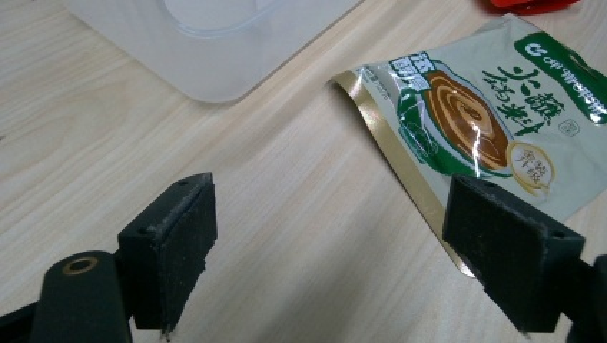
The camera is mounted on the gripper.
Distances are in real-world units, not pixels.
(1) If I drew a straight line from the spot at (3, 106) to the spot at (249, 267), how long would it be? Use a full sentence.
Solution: The direct distance between the spot at (3, 106) and the spot at (249, 267) works out to 14.5 cm.
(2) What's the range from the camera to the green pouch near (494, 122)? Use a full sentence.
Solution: Looking through the camera, the green pouch near (494, 122) is about 15.9 cm away.
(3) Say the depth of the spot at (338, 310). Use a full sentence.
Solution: The photo places the spot at (338, 310) at a depth of 12.2 cm.
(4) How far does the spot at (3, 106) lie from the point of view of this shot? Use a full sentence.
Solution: The depth of the spot at (3, 106) is 15.0 cm.
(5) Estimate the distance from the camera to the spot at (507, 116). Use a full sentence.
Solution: The estimated depth of the spot at (507, 116) from the camera is 16.9 cm.
